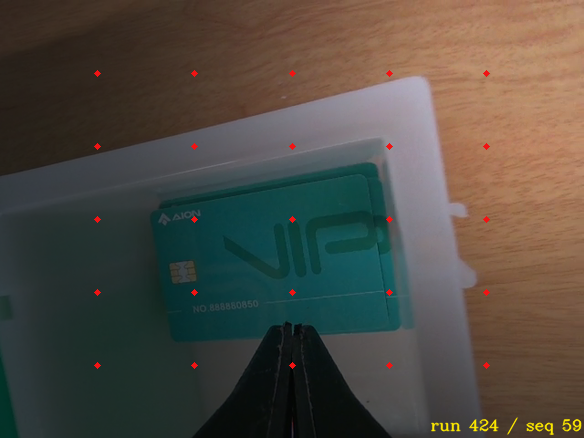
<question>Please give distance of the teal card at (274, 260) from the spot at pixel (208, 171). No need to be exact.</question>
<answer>Around 6 cm, point to point.</answer>
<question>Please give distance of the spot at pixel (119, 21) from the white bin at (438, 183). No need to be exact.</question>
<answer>roughly 17 cm</answer>
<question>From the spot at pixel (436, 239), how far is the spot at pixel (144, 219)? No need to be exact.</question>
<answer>Roughly 11 cm.</answer>
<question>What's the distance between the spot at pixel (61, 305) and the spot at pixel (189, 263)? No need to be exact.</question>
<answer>It's about 4 cm.</answer>
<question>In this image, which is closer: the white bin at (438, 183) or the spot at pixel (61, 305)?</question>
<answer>The white bin at (438, 183), I think.</answer>
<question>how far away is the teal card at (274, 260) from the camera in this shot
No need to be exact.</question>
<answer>Its depth is about 13 cm.</answer>
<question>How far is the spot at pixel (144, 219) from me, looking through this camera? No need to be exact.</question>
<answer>14 cm, roughly.</answer>
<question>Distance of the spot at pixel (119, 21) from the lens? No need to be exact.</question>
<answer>17 cm.</answer>
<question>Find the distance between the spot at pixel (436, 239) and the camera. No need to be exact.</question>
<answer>I'd say 7 cm.</answer>
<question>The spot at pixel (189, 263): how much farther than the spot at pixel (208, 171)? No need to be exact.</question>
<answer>Looks like 5 cm.</answer>
